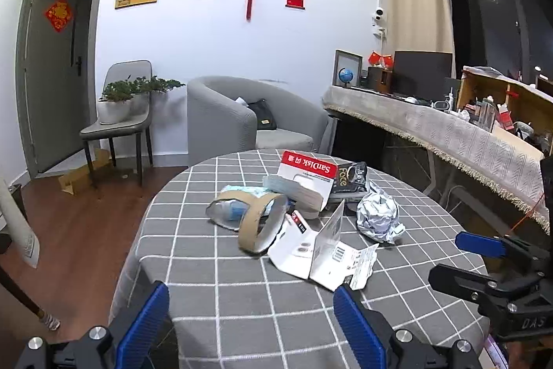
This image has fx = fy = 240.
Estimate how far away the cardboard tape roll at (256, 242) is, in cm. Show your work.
Physical size ≈ 5.6 cm
Edges: (245, 250), (250, 193)
Size in the image = √((250 − 245)² + (250 − 193)²) = 57 px
Depth = focal length × physical size / size in the image = 240 × 5.6 / 57 = 23.6 cm
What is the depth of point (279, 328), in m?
0.156
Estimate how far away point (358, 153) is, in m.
1.601
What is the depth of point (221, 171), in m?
0.378
